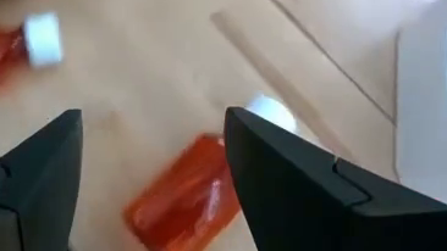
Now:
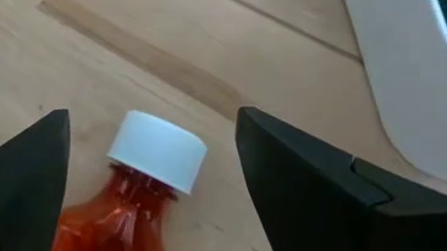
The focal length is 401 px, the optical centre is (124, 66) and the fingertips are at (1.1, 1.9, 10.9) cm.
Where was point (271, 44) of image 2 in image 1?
[345, 94]
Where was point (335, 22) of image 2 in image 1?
[386, 95]
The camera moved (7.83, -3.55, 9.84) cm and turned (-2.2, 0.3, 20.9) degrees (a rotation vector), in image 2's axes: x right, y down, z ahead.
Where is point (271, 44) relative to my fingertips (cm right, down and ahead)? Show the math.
Match in image 1: (345, 94)
Lens distortion: small
With the camera's turn undone = (345, 94) rotated by (2.2, -0.3, -20.9) degrees = (335, -1)
Parallax in x = 335 - 271 = 64 px
Pixels from centre = 335 - 124 = 211 px
Depth = (focal length × move right - pixels from centre × move ahead) / parallax = (401 × 7.83 - 211 × 9.84) / 64 = (3139.83 - 2076.24) / 64 = 1063.59 / 64 = 16.6 cm
Right of the camera = (x - centre x) × depth / focal length = (271 - 124) × 16.6 / 401 = 6.1 cm
Down from the camera = (y - centre y) × depth / focal length = (44 - 66) × 16.6 / 401 = -0.9 cm
Offset = (right, down, depth) - fingertips = (6.1, -0.9, 16.6) - (1.1, 1.9, 10.9) = (5.0, -2.8, 5.7) cm
If I closed now, would that point be between the fingertips? no
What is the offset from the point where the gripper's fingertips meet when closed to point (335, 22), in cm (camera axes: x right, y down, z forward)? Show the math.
Match in image 1: (386, 95)
Lens distortion: small, but the point shifts too little to triangulate reliably
Depth by eye ≈ 16.0 cm
Right of the camera = (x - centre x) × depth / focal length = (335 - 124) × 16.0 / 401 = 8.4 cm
Down from the camera = (y - centre y) × depth / focal length = (22 - 66) × 16.0 / 401 = -1.8 cm
Offset = (right, down, depth) - fingertips = (8.4, -1.8, 16.0) - (1.1, 1.9, 10.9) = (7.3, -3.7, 5.1) cm
If I closed now, would that point be between the fingertips? no
